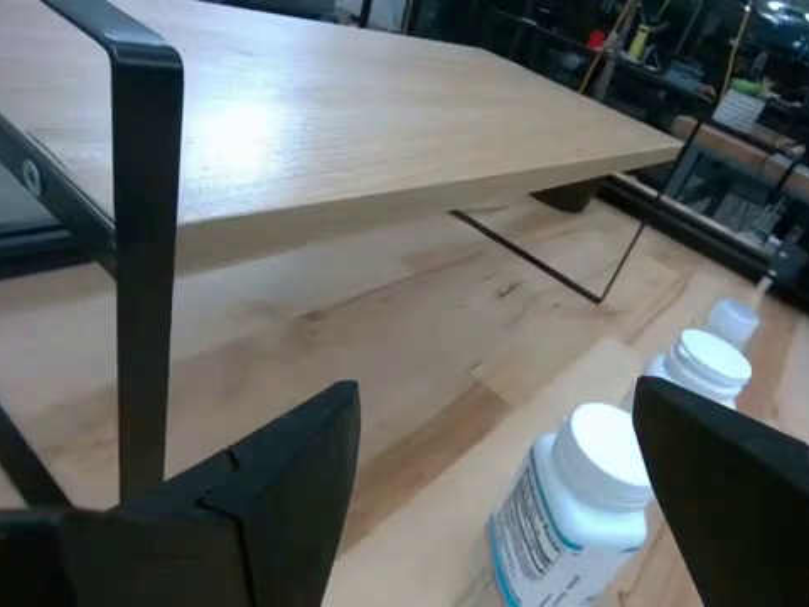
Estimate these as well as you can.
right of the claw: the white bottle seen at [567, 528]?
Yes
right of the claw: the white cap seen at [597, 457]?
Yes
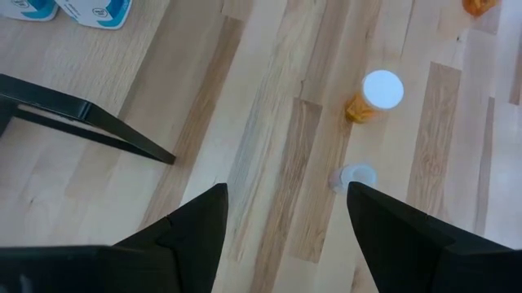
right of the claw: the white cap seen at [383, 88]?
Yes
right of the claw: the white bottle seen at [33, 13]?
No
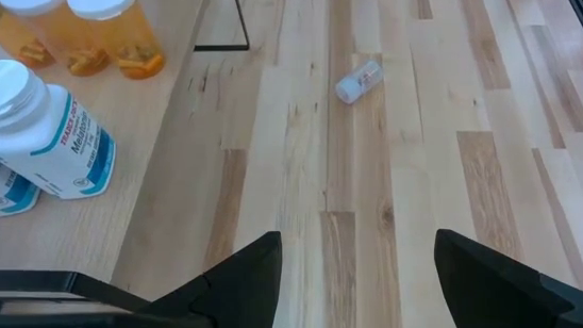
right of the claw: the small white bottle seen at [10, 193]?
No
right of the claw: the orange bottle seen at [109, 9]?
No
